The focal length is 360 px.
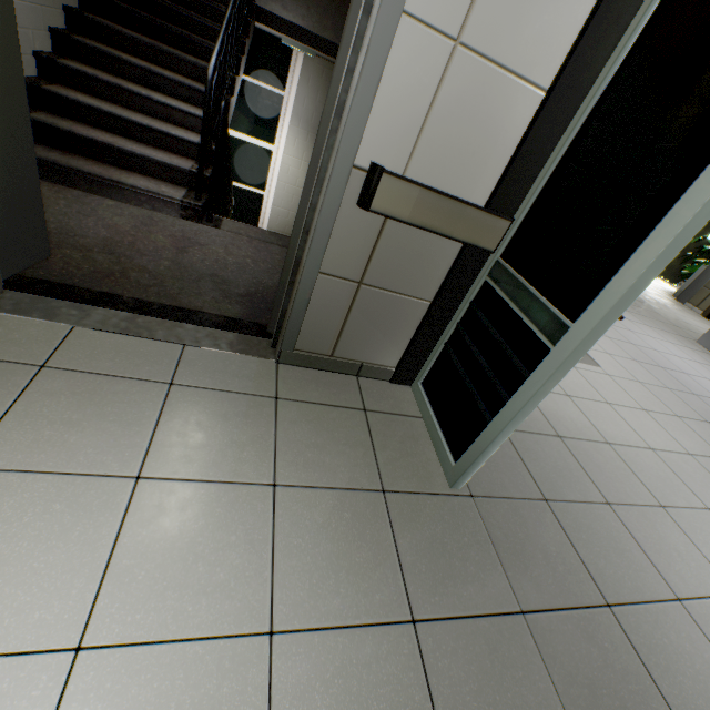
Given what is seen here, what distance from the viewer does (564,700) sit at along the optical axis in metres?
1.23

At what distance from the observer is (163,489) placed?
1306 millimetres

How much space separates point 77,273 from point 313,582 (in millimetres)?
2107

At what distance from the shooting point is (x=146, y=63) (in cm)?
341

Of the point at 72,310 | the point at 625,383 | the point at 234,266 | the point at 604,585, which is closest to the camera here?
the point at 604,585

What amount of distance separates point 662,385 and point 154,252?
211 inches

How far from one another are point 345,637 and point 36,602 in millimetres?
889

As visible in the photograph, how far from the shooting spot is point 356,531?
1439 millimetres

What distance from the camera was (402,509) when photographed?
62.8 inches

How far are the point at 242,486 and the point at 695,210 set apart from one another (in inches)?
68.7

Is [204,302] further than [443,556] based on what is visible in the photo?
Yes

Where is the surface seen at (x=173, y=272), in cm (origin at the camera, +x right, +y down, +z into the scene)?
(-123, -56, 241)

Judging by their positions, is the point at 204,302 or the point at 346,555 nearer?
the point at 346,555

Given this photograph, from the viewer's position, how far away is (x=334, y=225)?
5.36 ft

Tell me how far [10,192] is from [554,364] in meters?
2.56

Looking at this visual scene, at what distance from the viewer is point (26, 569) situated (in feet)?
3.31

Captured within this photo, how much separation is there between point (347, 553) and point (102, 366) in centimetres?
136

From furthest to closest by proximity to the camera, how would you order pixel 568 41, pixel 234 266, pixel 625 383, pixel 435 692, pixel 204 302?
1. pixel 625 383
2. pixel 234 266
3. pixel 204 302
4. pixel 568 41
5. pixel 435 692

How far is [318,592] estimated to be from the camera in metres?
1.22

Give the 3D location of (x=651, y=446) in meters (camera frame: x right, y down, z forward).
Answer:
(2.40, 0.74, 2.88)

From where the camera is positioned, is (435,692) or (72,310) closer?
(435,692)

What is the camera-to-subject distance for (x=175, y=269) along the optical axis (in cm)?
246

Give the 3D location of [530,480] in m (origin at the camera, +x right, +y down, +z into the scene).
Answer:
(1.01, 0.73, 2.04)
